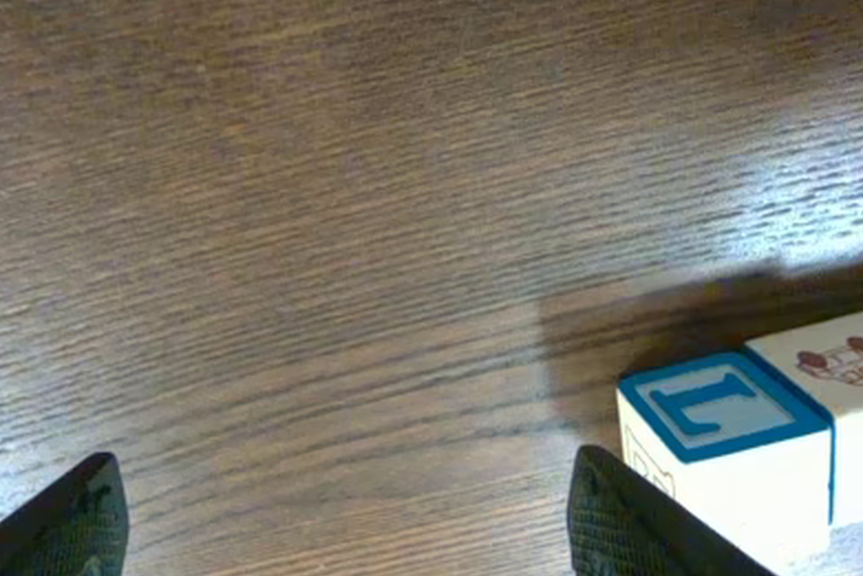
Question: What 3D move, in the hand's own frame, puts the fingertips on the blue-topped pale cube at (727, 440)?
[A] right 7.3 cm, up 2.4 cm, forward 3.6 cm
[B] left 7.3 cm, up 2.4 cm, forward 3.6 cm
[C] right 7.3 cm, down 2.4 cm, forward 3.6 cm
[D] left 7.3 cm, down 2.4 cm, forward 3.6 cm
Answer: C

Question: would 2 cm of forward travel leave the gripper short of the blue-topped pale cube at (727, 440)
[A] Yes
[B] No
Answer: A

